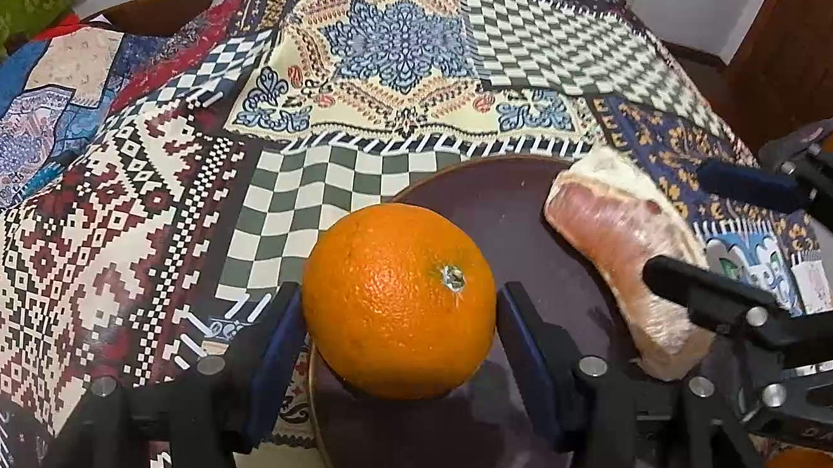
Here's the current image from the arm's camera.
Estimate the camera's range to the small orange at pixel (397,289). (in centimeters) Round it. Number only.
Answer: 10
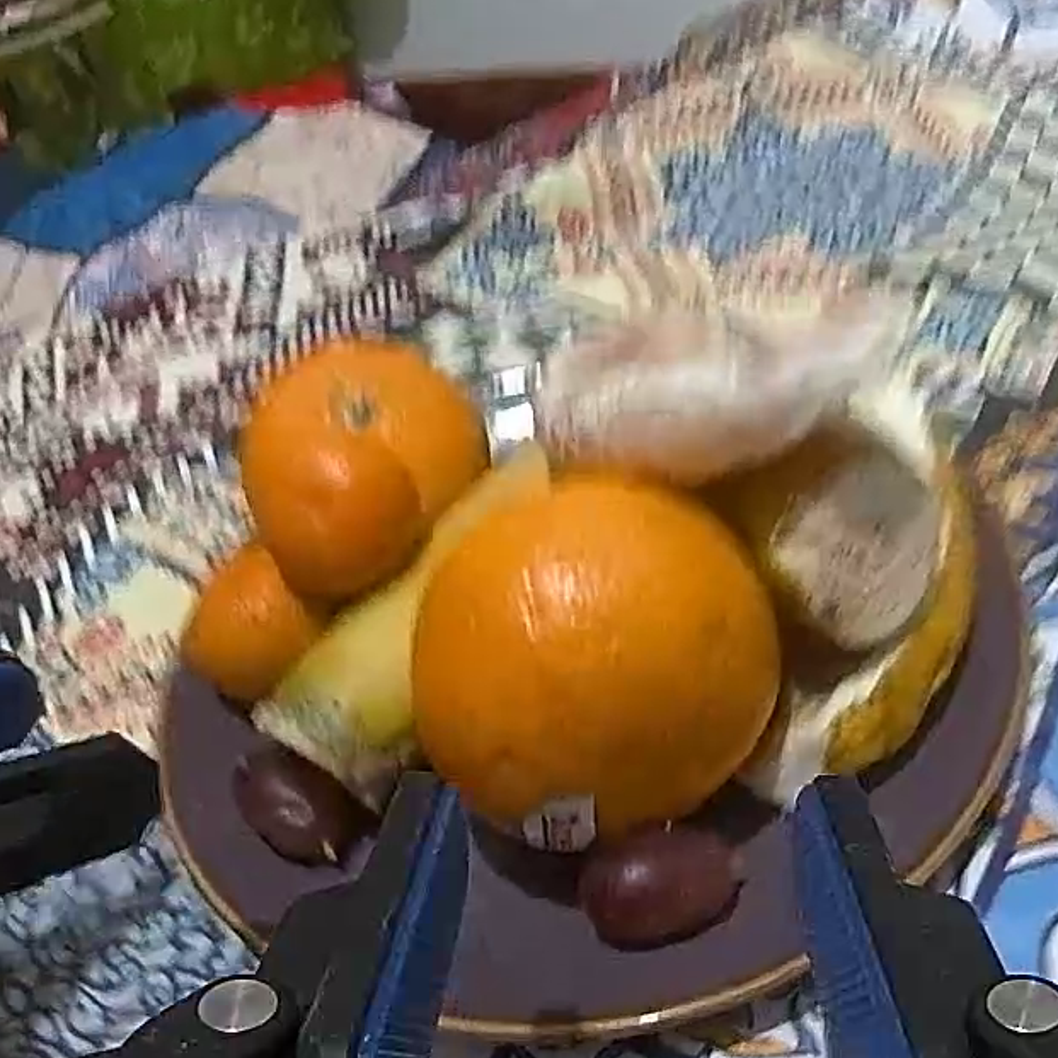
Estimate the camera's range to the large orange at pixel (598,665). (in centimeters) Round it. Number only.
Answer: 16
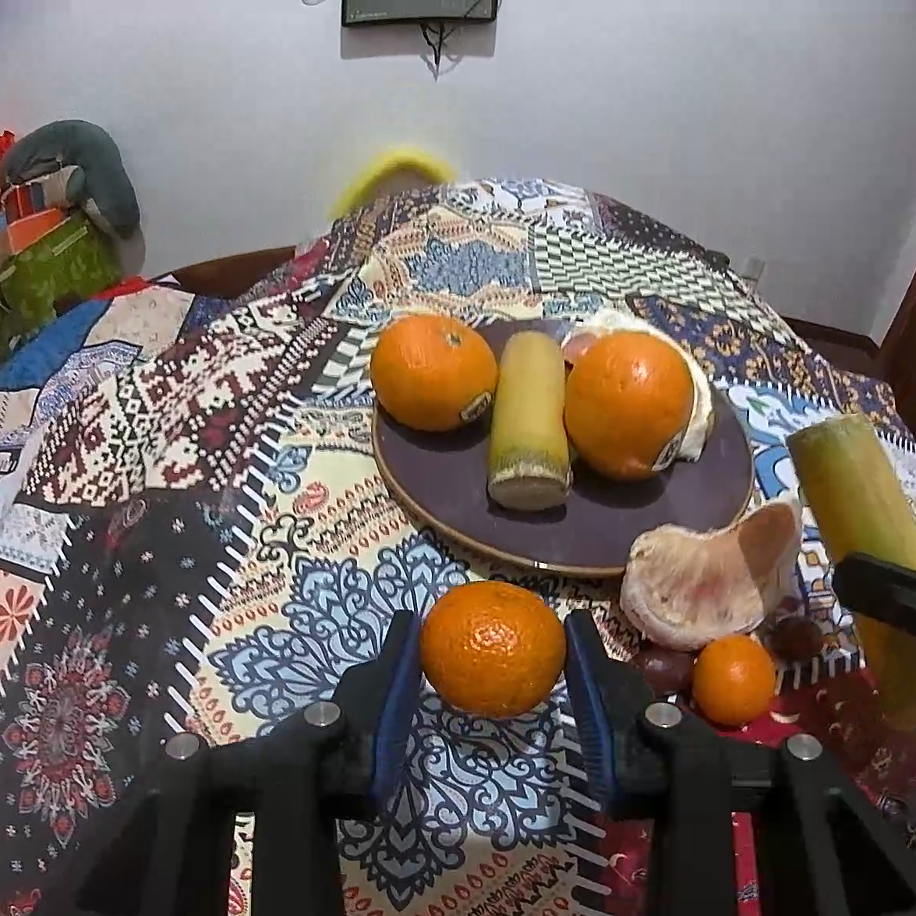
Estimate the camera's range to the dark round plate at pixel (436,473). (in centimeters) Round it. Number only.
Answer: 21
